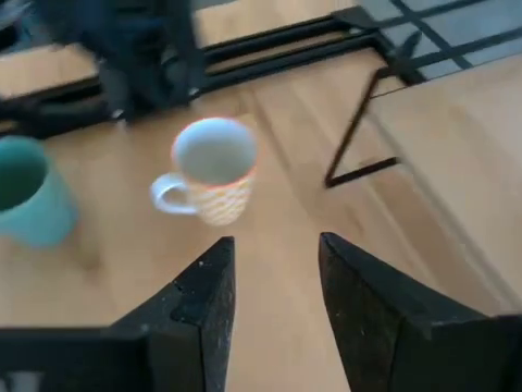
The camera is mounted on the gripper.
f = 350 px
<question>How far would the fingers have to move in a straight line to touch the mug at pixel [213, 148]? (in cm) Just the number.</question>
<answer>26.2</answer>
